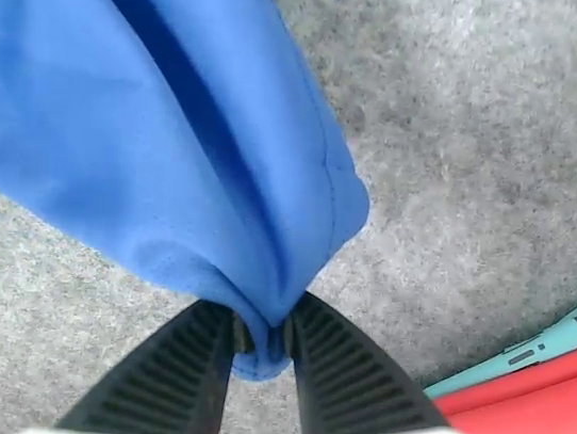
Check: pixel (92,301) nearer than 0.3 m to camera?
A: No B: Yes

B

For my depth test, please say which of pixel (390,218) and pixel (237,327) is the farther object.
A: pixel (390,218) B: pixel (237,327)

A

Distance of pixel (63,382) from the lens?
A: 0.16 m B: 0.23 m

B

Estimate the distance that separates pixel (479,14) and pixel (390,218).
A: 0.16 m B: 0.09 m

B

I'd like the distance from the camera to pixel (118,348).
A: 0.16 m B: 0.23 m

B

From this vantage point, how far off is pixel (438,110)?
A: 0.04 m B: 0.19 m C: 0.09 m

B

How far does pixel (479,14) lie from the point of view of this shot?
A: 0.08 m B: 0.18 m

B

What is the Euclidean distance between pixel (63,382) and pixel (92,301)?
A: 0.03 m B: 0.05 m C: 0.09 m D: 0.17 m

B

